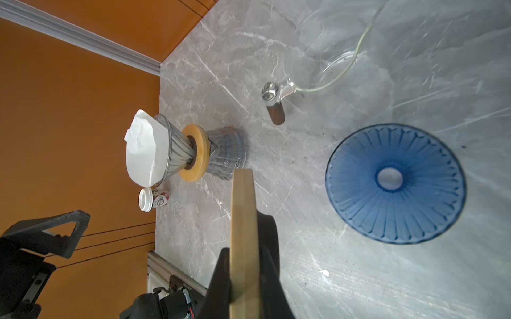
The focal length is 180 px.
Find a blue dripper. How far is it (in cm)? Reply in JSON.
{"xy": [395, 182], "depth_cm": 20.5}
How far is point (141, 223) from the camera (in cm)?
70.7
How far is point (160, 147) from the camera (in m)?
0.24
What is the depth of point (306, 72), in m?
0.30
